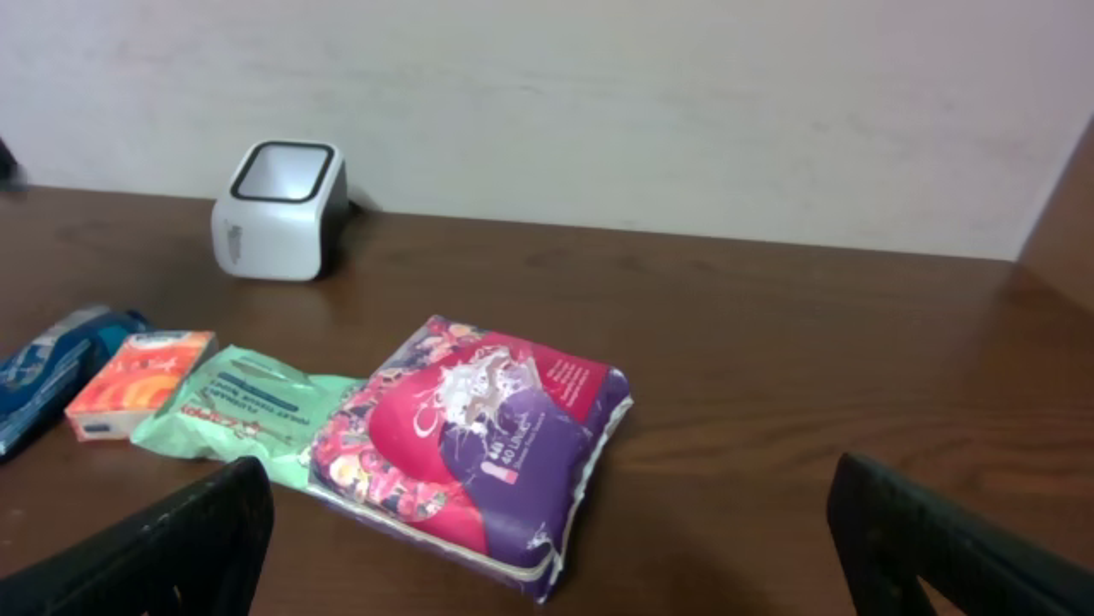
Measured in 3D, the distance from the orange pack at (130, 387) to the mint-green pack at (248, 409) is 71mm.
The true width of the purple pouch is 119mm.
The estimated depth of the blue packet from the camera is 320mm.
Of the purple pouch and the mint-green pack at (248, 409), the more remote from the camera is the mint-green pack.
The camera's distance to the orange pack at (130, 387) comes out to 303mm.
